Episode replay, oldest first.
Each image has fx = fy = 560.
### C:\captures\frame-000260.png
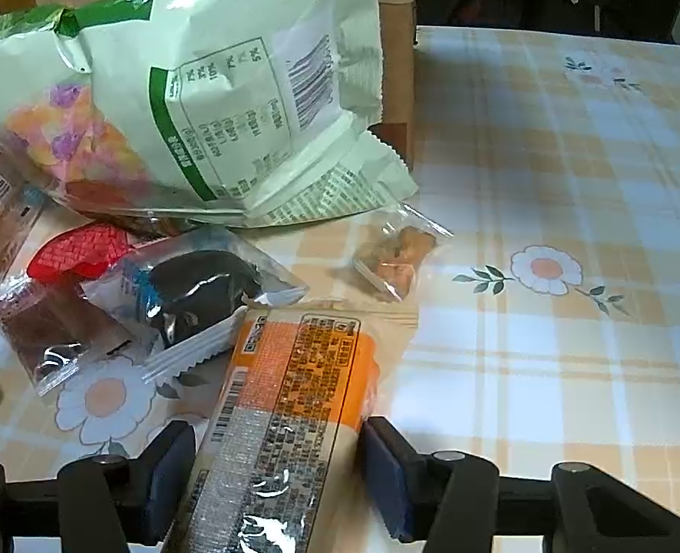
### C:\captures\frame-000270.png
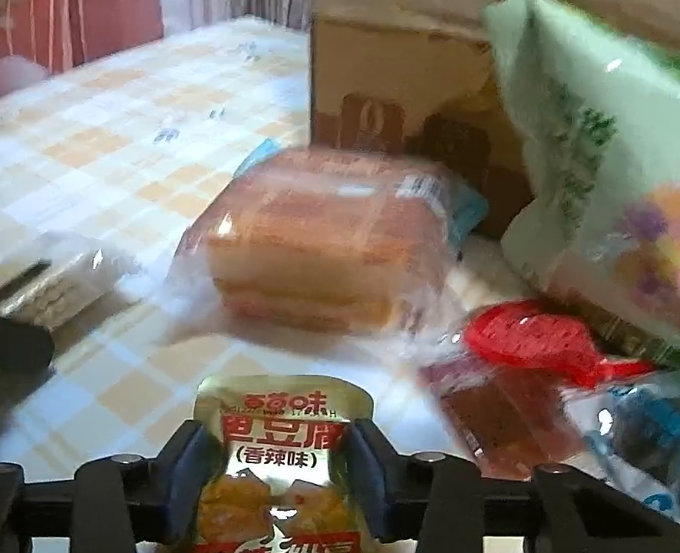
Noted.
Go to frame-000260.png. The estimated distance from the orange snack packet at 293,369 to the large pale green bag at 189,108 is 0.078 m.
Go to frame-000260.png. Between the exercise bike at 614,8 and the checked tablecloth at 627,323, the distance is 1.032 m.
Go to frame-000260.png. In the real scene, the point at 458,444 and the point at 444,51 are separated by 0.327 m, point to point.
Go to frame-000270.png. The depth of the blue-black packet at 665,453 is 0.145 m.
